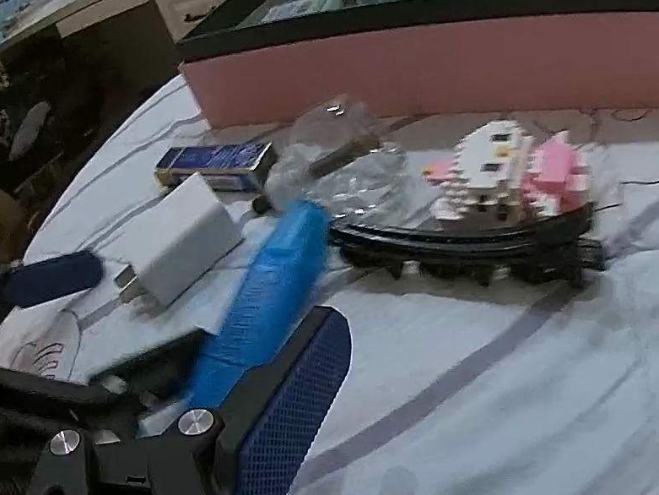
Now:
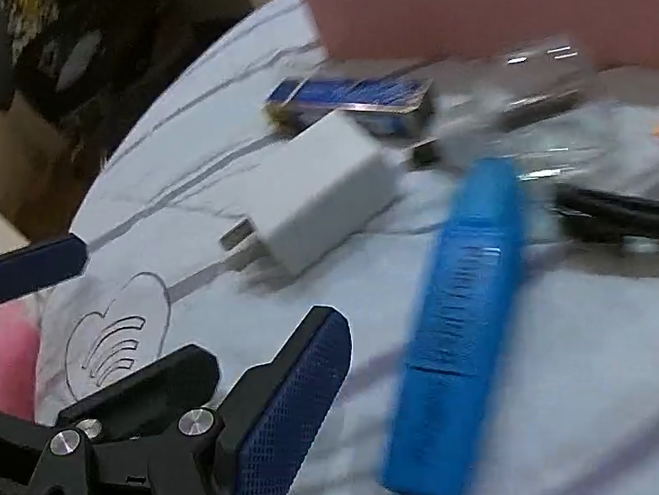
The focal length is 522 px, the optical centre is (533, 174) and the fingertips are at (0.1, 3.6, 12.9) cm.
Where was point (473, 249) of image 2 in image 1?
[265, 273]
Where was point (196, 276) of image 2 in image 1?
[99, 310]
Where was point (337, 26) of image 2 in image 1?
[214, 100]
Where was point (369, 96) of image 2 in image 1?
[225, 159]
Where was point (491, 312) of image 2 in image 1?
[272, 319]
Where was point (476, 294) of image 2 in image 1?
[262, 305]
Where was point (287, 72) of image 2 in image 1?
[176, 141]
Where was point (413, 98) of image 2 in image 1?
[257, 158]
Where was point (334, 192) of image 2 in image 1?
[186, 239]
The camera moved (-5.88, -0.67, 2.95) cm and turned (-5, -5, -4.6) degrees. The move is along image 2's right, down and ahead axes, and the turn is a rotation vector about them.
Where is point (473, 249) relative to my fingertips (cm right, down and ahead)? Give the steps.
Same point in image 1: (265, 273)
Lens distortion: too large to triangulate
Depth ≈ 13.3 cm
Right of the camera = (x - centre x) × depth / focal length = (473 - 533) × 13.3 / 522 = -1.5 cm
Down from the camera = (y - centre y) × depth / focal length = (249 - 174) × 13.3 / 522 = 1.9 cm
Offset = (right, down, depth) - fingertips = (-1.5, 1.9, 13.3) - (0.1, 3.6, 12.9) = (-1.6, -1.7, 0.4) cm
Between the fingers? maybe
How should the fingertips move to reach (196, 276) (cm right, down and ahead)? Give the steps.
Same point in image 1: (99, 310)
Lens distortion: too large to triangulate
Depth ≈ 15.3 cm
Right of the camera ≈ -11.8 cm
Down from the camera ≈ 3.6 cm
Offset = (right, down, depth) - fingertips = (-11.8, 3.6, 15.3) - (0.1, 3.6, 12.9) = (-11.9, 0.0, 2.4) cm
Between the fingers? no
